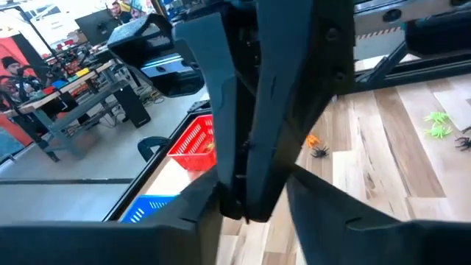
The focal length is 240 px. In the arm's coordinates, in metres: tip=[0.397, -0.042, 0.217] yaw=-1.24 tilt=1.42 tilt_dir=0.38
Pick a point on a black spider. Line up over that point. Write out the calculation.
Black spider: at (321, 153)
Spot straight below the gripper: (259, 175)
Offset right in the image ≈ 0.077 m
Offset up in the image ≈ 0.273 m
Image right, in the arm's axes = (cos(yaw), sin(yaw)) = (cos(-1.24), sin(-1.24)) = (0.325, -0.946)
Image up, in the arm's axes = (-sin(yaw), cos(yaw)) = (0.946, 0.325)
Move = offset right × image right + offset up × image up = 0.077 × (0.325, -0.946) + 0.273 × (0.946, 0.325) = (0.283, 0.016) m
Target = tip + move = (0.397, -0.042) + (0.283, 0.016) = (0.680, -0.026) m
Distance to move = √(0.283² + 0.016²) = 0.283 m
Lined up before moving (within 0.02 m)? 0.283 ≥ 0.02, so no
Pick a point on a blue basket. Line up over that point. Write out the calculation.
Blue basket: at (149, 202)
Spot straight below the gripper: (259, 175)
Offset right in the image ≈ -0.232 m
Offset up in the image ≈ 0.217 m (measured in the arm's xy plane; from this camera angle, the point appears below the landing spot)
Image right, in the arm's axes = (cos(yaw), sin(yaw)) = (cos(-1.24), sin(-1.24)) = (0.325, -0.946)
Image up, in the arm's axes = (-sin(yaw), cos(yaw)) = (0.946, 0.325)
Move = offset right × image right + offset up × image up = -0.232 × (0.325, -0.946) + 0.217 × (0.946, 0.325) = (0.130, 0.290) m
Target = tip + move = (0.397, -0.042) + (0.130, 0.290) = (0.527, 0.248) m
Distance to move = √(0.130² + 0.290²) = 0.318 m
Lined up before moving (within 0.02 m)? 0.318 ≥ 0.02, so no
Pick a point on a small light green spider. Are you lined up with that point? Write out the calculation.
Small light green spider: at (438, 117)
Spot straight below the gripper: (259, 175)
Offset right in the image ≈ 0.283 m
Offset up in the image ≈ 0.281 m
Image right, in the arm's axes = (cos(yaw), sin(yaw)) = (cos(-1.24), sin(-1.24)) = (0.325, -0.946)
Image up, in the arm's axes = (-sin(yaw), cos(yaw)) = (0.946, 0.325)
Move = offset right × image right + offset up × image up = 0.283 × (0.325, -0.946) + 0.281 × (0.946, 0.325) = (0.358, -0.176) m
Target = tip + move = (0.397, -0.042) + (0.358, -0.176) = (0.755, -0.218) m
Distance to move = √(0.358² + (-0.176)²) = 0.399 m
Lined up (within 0.02 m)? 0.399 ≥ 0.02, so no
